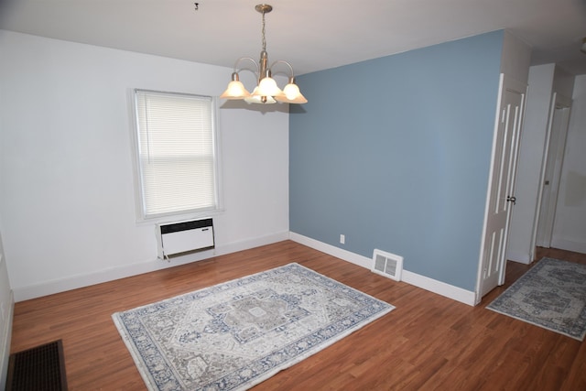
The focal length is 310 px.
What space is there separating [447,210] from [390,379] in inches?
71.0

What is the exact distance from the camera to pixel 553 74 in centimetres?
381

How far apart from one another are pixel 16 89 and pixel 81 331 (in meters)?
2.29

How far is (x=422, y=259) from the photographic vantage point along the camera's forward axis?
11.3 ft

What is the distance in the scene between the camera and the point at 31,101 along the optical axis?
2.96m

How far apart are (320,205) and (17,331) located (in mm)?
3536

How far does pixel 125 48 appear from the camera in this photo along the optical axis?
131 inches

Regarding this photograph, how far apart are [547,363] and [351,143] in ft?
9.32

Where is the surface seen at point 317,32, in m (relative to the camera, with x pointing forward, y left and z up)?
(2.78, -0.22, 1.46)

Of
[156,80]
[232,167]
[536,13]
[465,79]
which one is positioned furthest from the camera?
[232,167]

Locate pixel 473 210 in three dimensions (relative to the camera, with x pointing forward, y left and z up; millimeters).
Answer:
(3006, -1752, -142)

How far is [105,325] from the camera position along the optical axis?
108 inches

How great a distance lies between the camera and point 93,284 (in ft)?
11.4

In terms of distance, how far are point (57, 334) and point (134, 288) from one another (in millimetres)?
863

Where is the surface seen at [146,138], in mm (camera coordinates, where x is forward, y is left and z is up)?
(3654, 1731, 669)

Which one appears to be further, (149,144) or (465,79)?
(149,144)

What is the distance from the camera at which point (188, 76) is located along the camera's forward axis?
3.85 meters

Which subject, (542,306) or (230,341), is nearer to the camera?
(230,341)

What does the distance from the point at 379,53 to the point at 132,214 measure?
3392 mm

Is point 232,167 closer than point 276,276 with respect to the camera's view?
No

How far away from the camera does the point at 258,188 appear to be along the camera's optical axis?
4770mm

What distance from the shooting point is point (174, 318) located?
2842 millimetres

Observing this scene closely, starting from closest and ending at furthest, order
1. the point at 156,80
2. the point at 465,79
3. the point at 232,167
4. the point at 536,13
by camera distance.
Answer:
1. the point at 536,13
2. the point at 465,79
3. the point at 156,80
4. the point at 232,167
